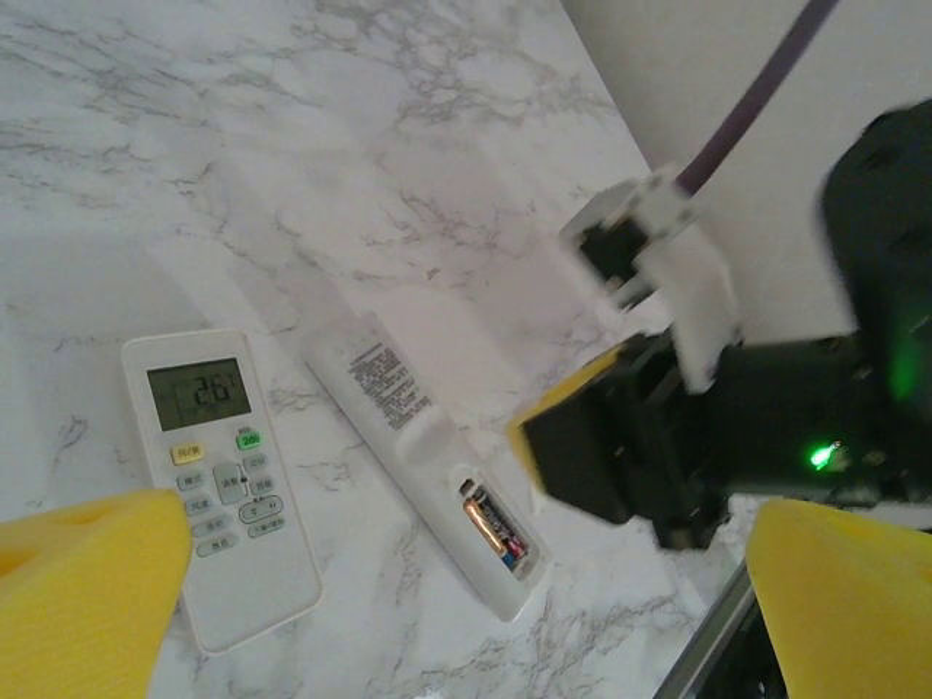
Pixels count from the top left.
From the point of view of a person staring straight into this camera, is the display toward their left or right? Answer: Right
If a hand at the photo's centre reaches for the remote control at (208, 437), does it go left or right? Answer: Left
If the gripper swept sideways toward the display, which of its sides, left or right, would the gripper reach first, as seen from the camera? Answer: Right
